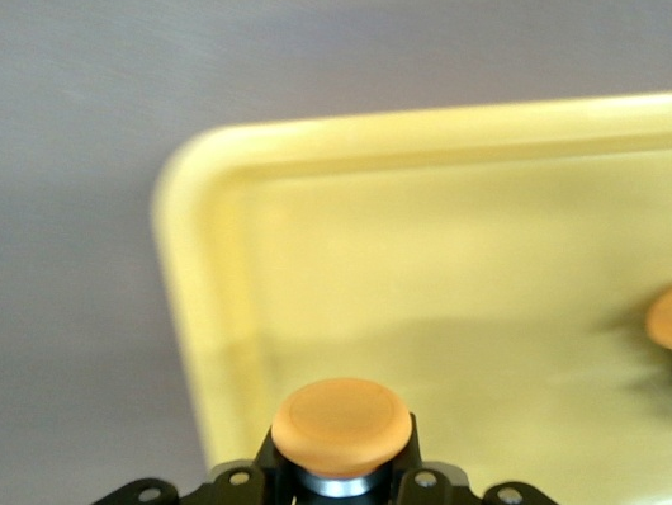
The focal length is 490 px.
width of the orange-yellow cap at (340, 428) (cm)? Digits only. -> 4.0
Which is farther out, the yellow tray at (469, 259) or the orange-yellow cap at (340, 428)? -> yellow tray
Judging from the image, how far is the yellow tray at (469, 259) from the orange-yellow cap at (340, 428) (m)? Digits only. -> 0.110
